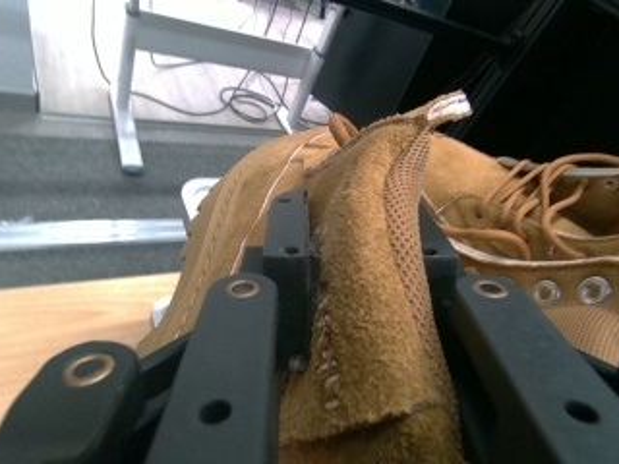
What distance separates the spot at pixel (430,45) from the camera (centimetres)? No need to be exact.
141 cm.
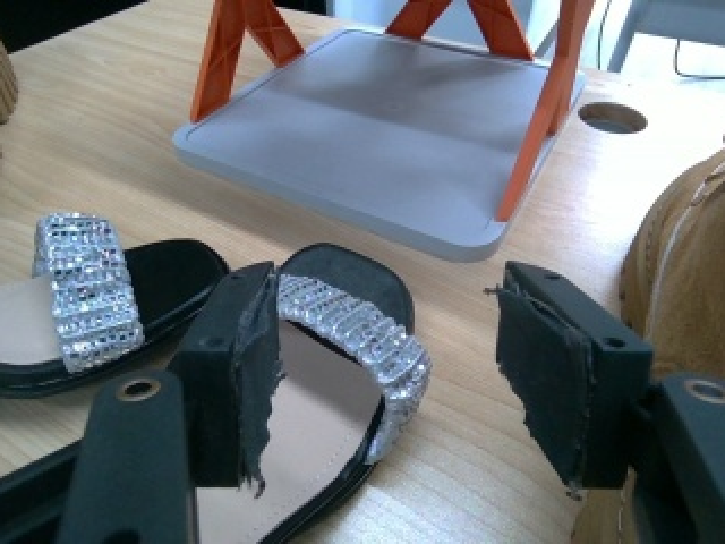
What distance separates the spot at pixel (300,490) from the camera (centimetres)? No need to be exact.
18 cm.
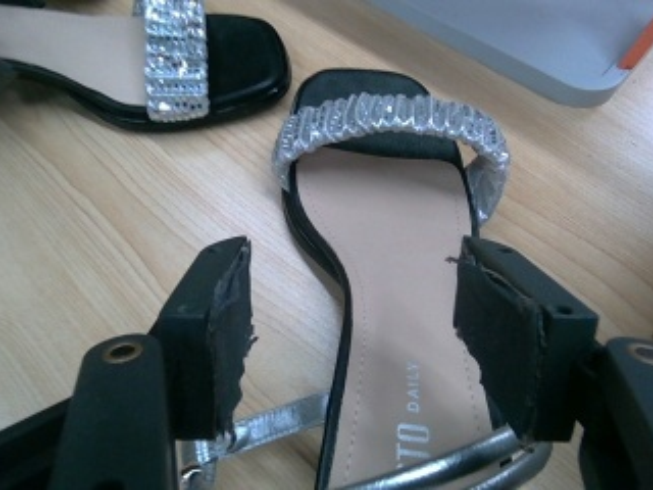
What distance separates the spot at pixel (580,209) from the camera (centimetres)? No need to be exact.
21 cm.
